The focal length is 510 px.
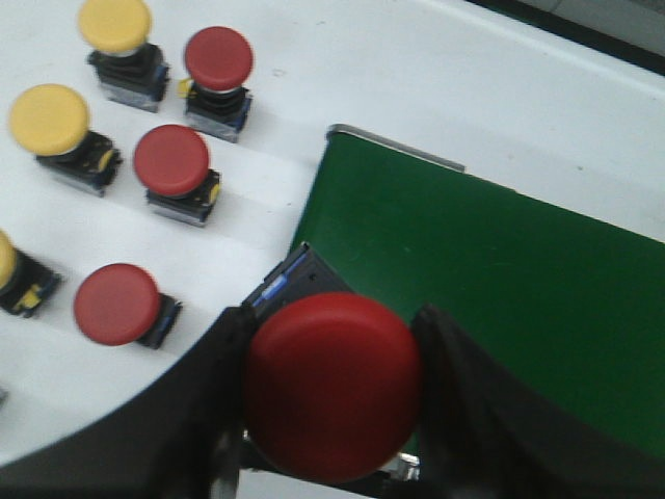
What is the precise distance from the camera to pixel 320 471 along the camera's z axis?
10.8cm

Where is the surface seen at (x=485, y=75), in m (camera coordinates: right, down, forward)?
(0.116, -0.116, 0.392)

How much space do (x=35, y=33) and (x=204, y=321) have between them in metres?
0.226

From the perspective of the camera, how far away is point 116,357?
0.301 metres

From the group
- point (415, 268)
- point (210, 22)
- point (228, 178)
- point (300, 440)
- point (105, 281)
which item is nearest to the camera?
point (300, 440)

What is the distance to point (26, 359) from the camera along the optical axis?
294mm

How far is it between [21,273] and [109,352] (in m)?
0.068

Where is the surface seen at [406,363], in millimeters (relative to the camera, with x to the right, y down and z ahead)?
(16, 29, 109)

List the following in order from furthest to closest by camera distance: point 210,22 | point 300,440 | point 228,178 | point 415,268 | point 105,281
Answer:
1. point 210,22
2. point 228,178
3. point 415,268
4. point 105,281
5. point 300,440

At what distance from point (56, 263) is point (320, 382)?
0.262m

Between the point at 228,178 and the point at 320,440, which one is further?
the point at 228,178

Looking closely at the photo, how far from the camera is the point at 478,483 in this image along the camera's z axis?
80mm

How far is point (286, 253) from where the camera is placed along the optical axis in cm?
33.3

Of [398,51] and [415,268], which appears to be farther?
[398,51]

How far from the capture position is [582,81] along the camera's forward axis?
15.89 inches

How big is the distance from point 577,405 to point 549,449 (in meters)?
0.229

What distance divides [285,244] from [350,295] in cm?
22.4

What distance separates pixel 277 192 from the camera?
1.125ft

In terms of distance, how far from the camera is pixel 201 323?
313 millimetres

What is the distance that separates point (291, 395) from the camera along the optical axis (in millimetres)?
107

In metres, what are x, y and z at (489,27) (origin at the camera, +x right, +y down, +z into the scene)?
(0.123, -0.157, 0.404)

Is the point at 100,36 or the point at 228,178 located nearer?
the point at 100,36

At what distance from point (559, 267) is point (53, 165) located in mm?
288
